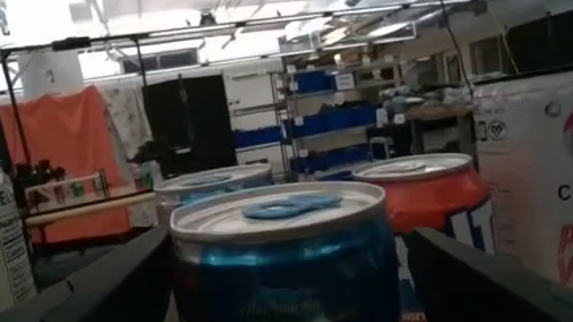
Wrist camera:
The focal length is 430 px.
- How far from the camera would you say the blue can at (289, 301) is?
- It's 0.082 m away.
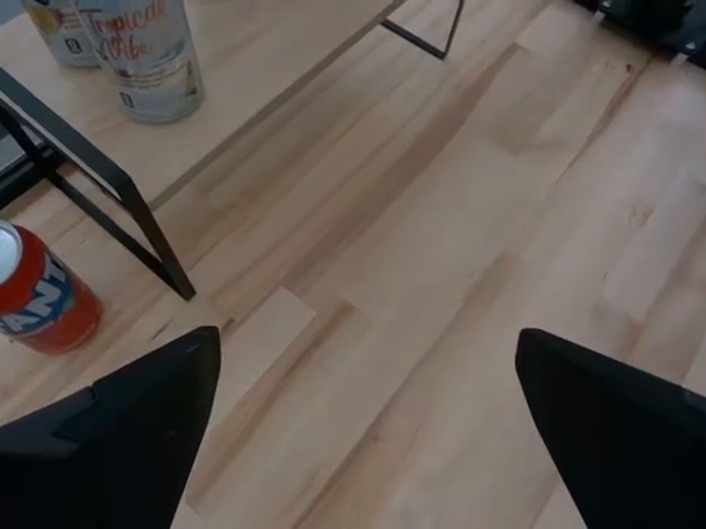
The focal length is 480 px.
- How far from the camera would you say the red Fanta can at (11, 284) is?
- It's 0.281 m away.
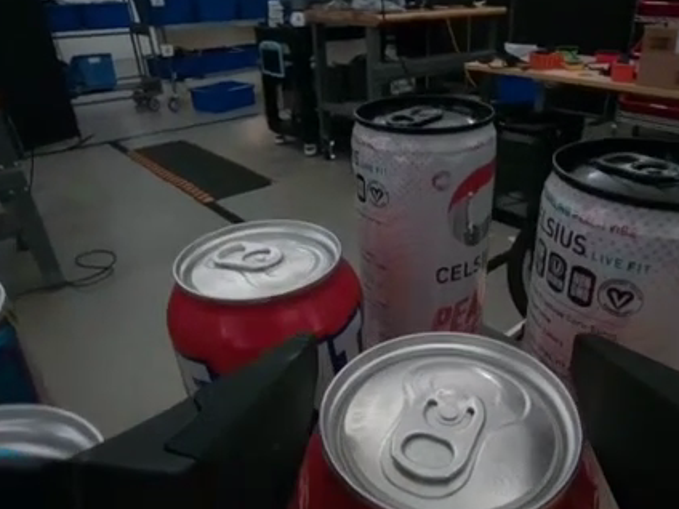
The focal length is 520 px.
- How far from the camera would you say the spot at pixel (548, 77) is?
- It's 2.467 m away.
